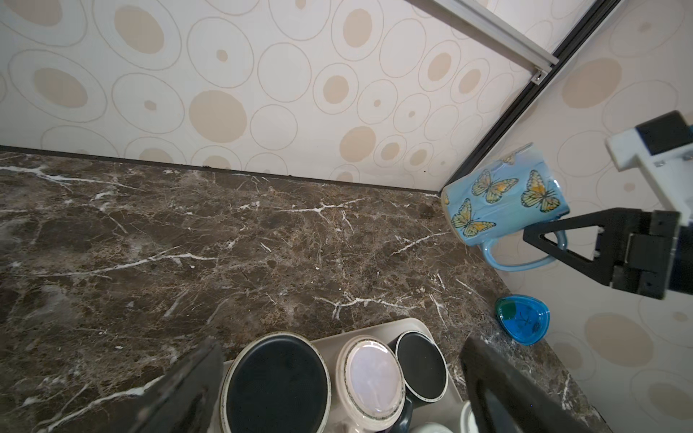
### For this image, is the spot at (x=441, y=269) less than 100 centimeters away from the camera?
yep

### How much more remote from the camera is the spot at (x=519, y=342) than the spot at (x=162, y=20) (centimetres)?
17.6 centimeters

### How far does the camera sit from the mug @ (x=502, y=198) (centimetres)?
27.0 centimeters

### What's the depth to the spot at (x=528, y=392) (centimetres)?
6.5 centimeters

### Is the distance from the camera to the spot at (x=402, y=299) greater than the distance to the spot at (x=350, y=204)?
nope

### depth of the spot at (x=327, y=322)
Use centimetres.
40.7 centimeters

